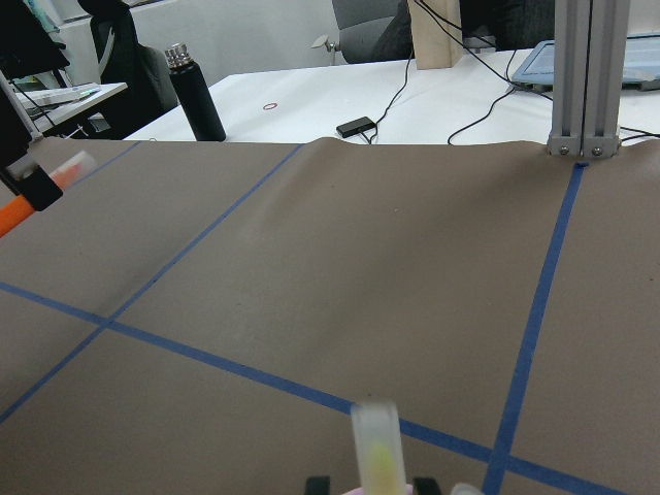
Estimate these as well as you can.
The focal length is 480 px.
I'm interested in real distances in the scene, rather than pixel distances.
| the spot at <276, 476> to the spot at <364, 213> straight line | 31 cm. |
| the spot at <603, 80> z-depth | 47 cm. |
| distance camera to the spot at <288, 397> | 37 cm. |
| farther from camera (the spot at <405, 116> vs the spot at <364, 213>) | The spot at <405, 116>. |
| Euclidean distance the spot at <288, 397> to the spot at <405, 116> | 77 cm. |
| estimated depth of the spot at <323, 236> | 53 cm. |
